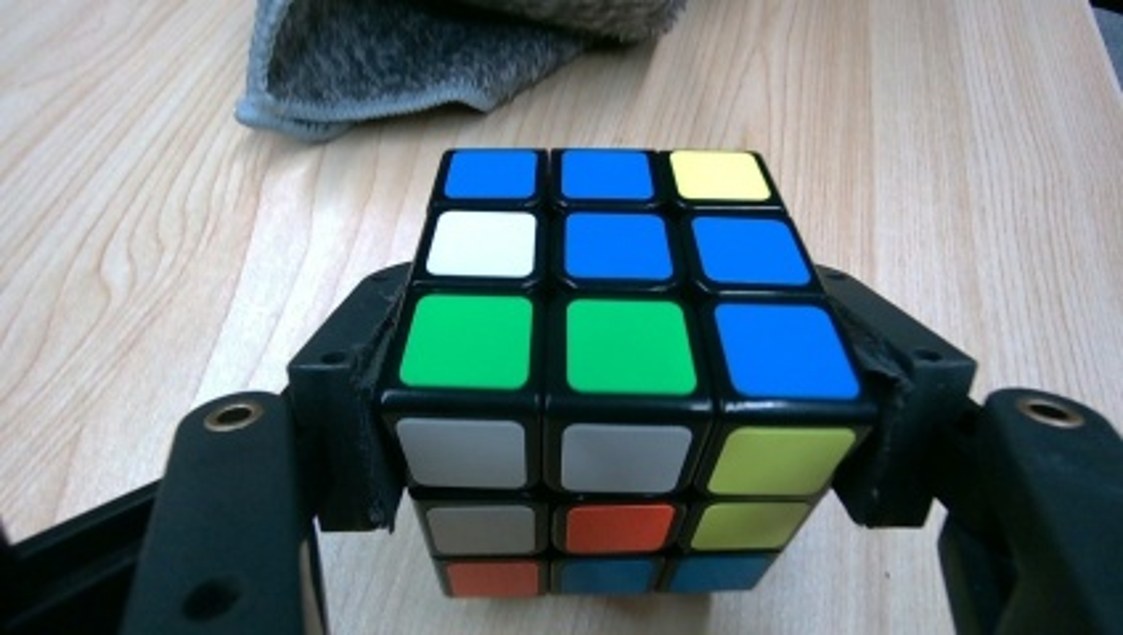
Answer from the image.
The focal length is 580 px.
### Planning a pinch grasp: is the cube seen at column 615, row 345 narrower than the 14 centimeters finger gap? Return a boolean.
True

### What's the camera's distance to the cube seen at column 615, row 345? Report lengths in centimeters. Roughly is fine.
About 7 centimeters

